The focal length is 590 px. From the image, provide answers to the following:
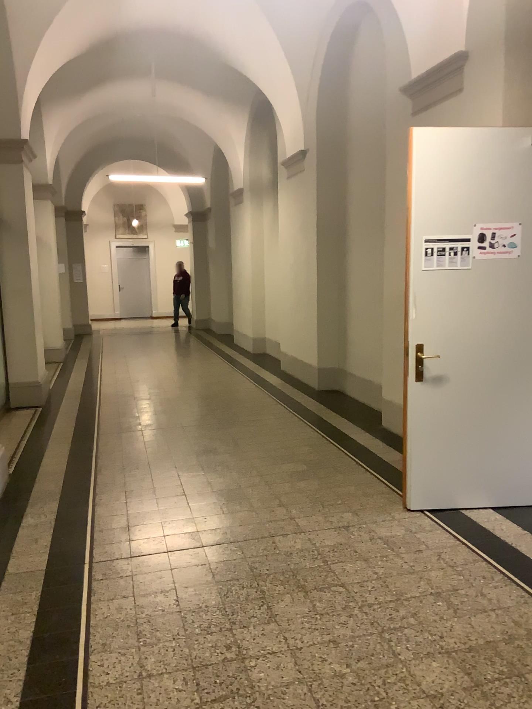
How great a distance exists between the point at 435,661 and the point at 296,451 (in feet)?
8.94

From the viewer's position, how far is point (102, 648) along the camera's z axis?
245cm

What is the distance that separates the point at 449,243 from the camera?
3551 mm

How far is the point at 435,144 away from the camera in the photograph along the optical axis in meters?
3.49

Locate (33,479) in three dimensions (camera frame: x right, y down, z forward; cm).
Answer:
(-173, 99, 439)

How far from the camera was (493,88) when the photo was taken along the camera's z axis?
389 centimetres

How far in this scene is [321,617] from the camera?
2.62 metres

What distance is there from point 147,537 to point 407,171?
266 centimetres

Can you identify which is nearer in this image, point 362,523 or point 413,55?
point 362,523

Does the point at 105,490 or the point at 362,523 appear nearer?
the point at 362,523

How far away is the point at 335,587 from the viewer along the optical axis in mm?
2869

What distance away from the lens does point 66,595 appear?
9.28 ft

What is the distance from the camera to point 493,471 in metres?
3.76

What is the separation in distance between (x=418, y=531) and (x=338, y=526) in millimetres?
468

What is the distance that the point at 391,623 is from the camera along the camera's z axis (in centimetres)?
257

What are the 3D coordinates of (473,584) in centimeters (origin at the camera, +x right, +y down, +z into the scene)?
(102, 116, 287)

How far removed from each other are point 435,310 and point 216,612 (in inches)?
83.7

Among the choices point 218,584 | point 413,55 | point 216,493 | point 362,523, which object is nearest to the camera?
point 218,584

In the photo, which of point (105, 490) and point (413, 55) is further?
point (413, 55)

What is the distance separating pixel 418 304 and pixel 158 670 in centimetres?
242

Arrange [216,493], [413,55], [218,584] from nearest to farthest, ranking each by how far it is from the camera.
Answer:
[218,584] < [216,493] < [413,55]

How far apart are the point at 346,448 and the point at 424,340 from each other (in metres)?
1.65

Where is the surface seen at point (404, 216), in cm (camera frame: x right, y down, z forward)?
(85, -79, 358)
